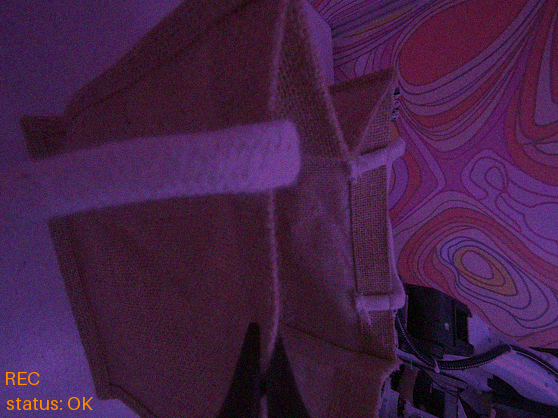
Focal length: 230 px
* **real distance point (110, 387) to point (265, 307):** 232 mm
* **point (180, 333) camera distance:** 130 mm
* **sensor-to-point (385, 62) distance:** 724 mm
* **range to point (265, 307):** 81 mm
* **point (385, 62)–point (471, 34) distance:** 189 mm
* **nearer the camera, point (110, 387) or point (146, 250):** point (146, 250)
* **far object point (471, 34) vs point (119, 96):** point (471, 34)
